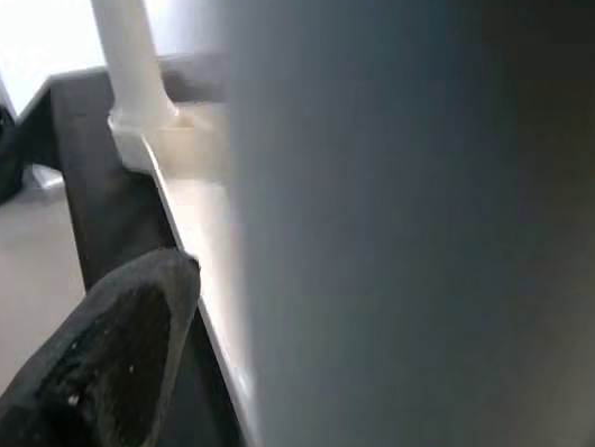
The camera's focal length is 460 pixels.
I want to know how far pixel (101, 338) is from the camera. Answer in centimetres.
Approximately 6.3 cm
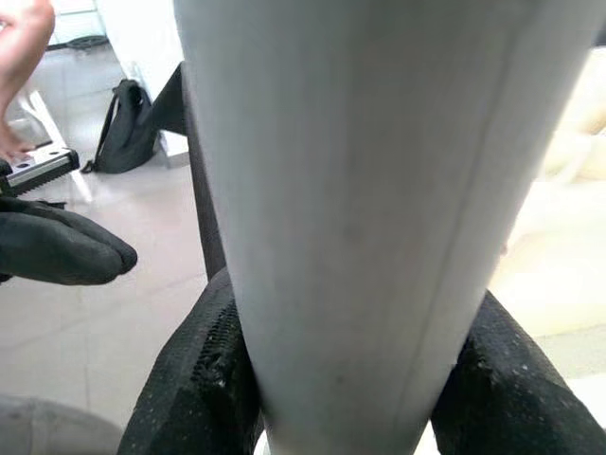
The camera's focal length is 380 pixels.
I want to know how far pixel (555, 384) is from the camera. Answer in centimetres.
Approximately 5.7 cm
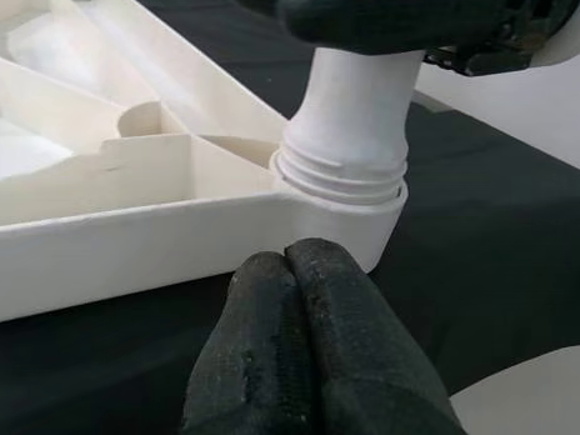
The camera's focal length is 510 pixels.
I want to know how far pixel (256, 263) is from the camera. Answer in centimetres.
Approximately 8.6 cm
